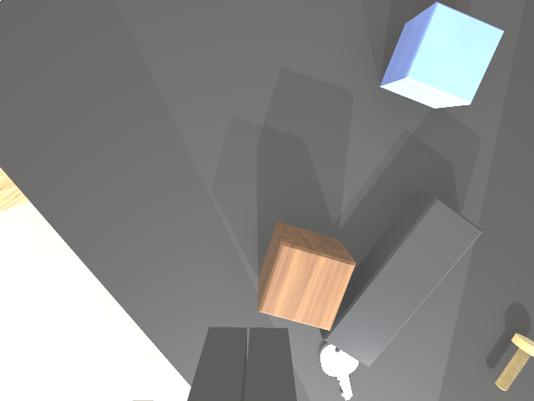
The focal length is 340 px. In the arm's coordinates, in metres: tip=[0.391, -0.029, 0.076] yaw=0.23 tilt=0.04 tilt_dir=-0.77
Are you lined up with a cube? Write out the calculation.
Cube: pixel (304, 276)
Where the gripper would land: (252, 244)
Offset right in the image ≈ 0.029 m
Offset up in the image ≈ -0.003 m
Image right, in the arm's axes = (cos(yaw), sin(yaw)) = (cos(0.23), sin(0.23)) = (0.974, 0.228)
Image up, in the arm's axes = (-sin(yaw), cos(yaw)) = (-0.228, 0.974)
Move = offset right × image right + offset up × image up = 0.029 × (0.974, 0.228) + (-0.003) × (-0.228, 0.974) = (0.029, 0.004) m
Goal = tip + move = (0.391, -0.029) + (0.029, 0.004) = (0.420, -0.025) m
Length of the move = √(0.029² + 0.004²) = 0.029 m
Lined up (within 0.02 m)? 0.029 ≥ 0.02, so no
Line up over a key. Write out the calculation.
Key: pixel (338, 367)
Where the gripper would land: (252, 244)
Offset right in the image ≈ 0.062 m
Offset up in the image ≈ -0.090 m
Image right, in the arm's axes = (cos(yaw), sin(yaw)) = (cos(0.23), sin(0.23)) = (0.974, 0.228)
Image up, in the arm's axes = (-sin(yaw), cos(yaw)) = (-0.228, 0.974)
Move = offset right × image right + offset up × image up = 0.062 × (0.974, 0.228) + (-0.090) × (-0.228, 0.974) = (0.081, -0.074) m
Goal = tip + move = (0.391, -0.029) + (0.081, -0.074) = (0.472, -0.103) m
Length of the move = √(0.081² + (-0.074)²) = 0.110 m
Already lined up (within 0.02 m)? 0.110 ≥ 0.02, so no
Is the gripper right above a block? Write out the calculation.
Block: pixel (399, 275)
Where the gripper would land: (252, 244)
Offset right in the image ≈ 0.089 m
Offset up in the image ≈ -0.010 m
Image right, in the arm's axes = (cos(yaw), sin(yaw)) = (cos(0.23), sin(0.23)) = (0.974, 0.228)
Image up, in the arm's axes = (-sin(yaw), cos(yaw)) = (-0.228, 0.974)
Move = offset right × image right + offset up × image up = 0.089 × (0.974, 0.228) + (-0.010) × (-0.228, 0.974) = (0.089, 0.011) m
Goal = tip + move = (0.391, -0.029) + (0.089, 0.011) = (0.480, -0.018) m
Length of the move = √(0.089² + 0.011²) = 0.090 m
Lined up (within 0.02 m)? 0.090 ≥ 0.02, so no
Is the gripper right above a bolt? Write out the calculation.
Bolt: pixel (516, 361)
Where the gripper would land: (252, 244)
Offset right in the image ≈ 0.185 m
Offset up in the image ≈ -0.080 m
Image right, in the arm's axes = (cos(yaw), sin(yaw)) = (cos(0.23), sin(0.23)) = (0.974, 0.228)
Image up, in the arm's axes = (-sin(yaw), cos(yaw)) = (-0.228, 0.974)
Move = offset right × image right + offset up × image up = 0.185 × (0.974, 0.228) + (-0.080) × (-0.228, 0.974) = (0.198, -0.036) m
Goal = tip + move = (0.391, -0.029) + (0.198, -0.036) = (0.589, -0.065) m
Length of the move = √(0.198² + (-0.036)²) = 0.201 m
Lined up (within 0.02 m)? 0.201 ≥ 0.02, so no
